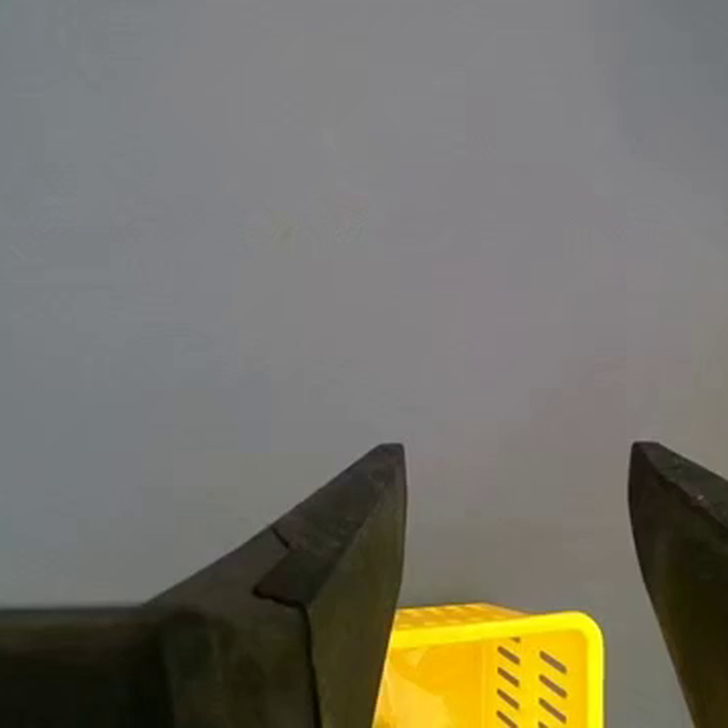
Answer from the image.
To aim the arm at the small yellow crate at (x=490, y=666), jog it 1 mm left and 119 mm down.
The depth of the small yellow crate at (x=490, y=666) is 222 mm.
